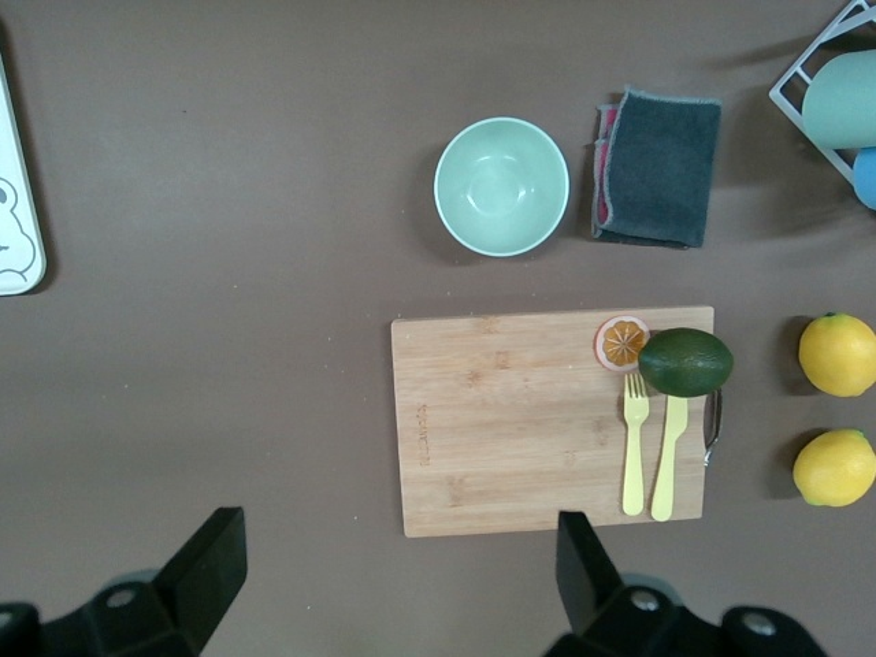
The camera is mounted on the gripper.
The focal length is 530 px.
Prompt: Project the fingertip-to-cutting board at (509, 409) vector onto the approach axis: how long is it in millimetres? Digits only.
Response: 378

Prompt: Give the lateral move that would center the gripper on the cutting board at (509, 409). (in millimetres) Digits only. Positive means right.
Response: 85

